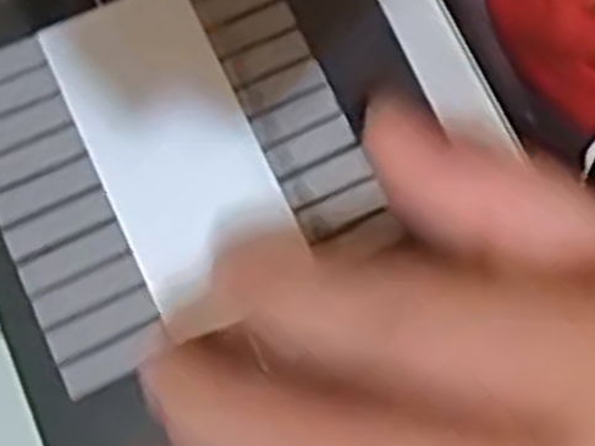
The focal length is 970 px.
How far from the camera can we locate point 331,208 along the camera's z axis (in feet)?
0.701

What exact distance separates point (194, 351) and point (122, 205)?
6.4 cm

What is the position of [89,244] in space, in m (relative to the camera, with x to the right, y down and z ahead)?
(-0.045, 0.005, 0.214)

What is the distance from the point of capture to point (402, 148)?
0.176m

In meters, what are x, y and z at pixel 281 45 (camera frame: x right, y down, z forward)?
(-0.004, -0.041, 0.222)

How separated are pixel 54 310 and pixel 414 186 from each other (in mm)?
85

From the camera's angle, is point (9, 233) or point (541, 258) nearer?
point (541, 258)

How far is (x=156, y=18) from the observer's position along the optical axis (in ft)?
0.737

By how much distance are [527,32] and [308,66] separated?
0.050 metres

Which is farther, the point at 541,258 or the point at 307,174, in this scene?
the point at 307,174

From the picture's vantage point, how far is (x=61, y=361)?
0.210 meters

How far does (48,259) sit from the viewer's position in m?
0.214

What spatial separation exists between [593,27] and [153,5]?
0.326 feet

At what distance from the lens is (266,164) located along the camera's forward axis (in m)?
0.217

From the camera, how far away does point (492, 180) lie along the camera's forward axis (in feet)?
0.564

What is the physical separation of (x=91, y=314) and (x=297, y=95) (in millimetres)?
66

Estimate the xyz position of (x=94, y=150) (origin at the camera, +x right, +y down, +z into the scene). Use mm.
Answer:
(-44, -16, 217)

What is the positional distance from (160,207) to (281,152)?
1.14 inches

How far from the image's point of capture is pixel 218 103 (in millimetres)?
220

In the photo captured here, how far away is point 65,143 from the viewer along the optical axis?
21.9 centimetres

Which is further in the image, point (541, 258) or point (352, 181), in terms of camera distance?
point (352, 181)
